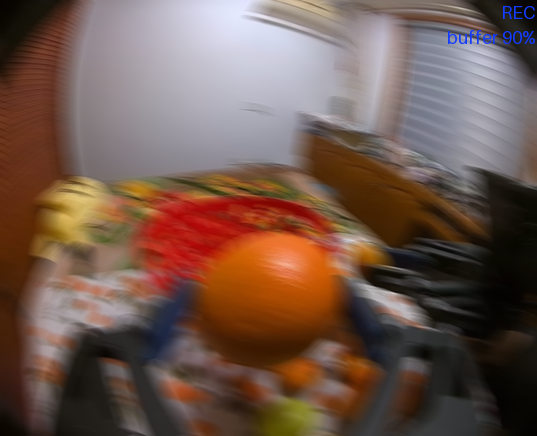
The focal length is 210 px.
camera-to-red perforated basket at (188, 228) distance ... 0.309 m
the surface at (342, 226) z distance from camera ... 1.030 m
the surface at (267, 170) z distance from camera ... 1.470 m
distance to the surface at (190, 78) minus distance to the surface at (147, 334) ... 1.380 m
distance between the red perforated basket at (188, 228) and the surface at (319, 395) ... 0.303 m
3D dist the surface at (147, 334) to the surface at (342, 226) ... 1.063 m
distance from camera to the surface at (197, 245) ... 0.316 m
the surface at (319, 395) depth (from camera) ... 0.174 m
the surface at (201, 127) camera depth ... 1.775 m
